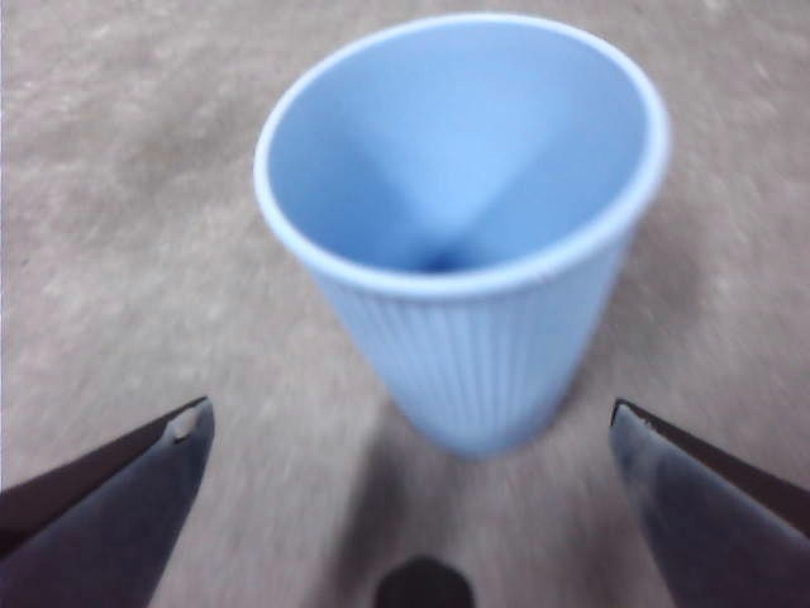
Operator: How deep is the cup seen at (460, 171) relative to the fingertips, in the gripper's pointing direction?
A. 11.4 cm
B. 47.6 cm
C. 23.2 cm
D. 5.5 cm
Robot: D. 5.5 cm
Operator: In the wrist camera image, does the gripper need to move up or down to point straight at the cup seen at (460, 171)?
A. down
B. up
Robot: B. up
Operator: What's the lateral misalignment of the cup seen at (460, 171) relative to the jaws?
Robot: 1.4 cm to the right
